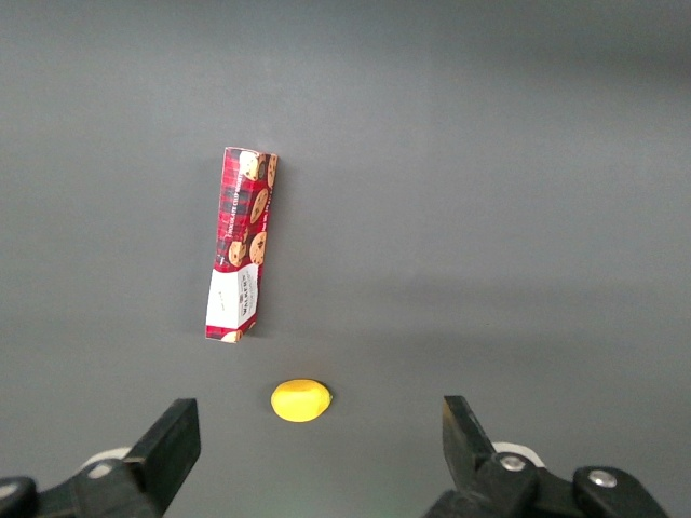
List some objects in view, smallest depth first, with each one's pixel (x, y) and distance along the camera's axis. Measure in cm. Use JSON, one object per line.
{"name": "red cookie box", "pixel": [247, 176], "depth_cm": 46.5}
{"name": "yellow lemon", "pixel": [301, 399], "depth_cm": 56.7}

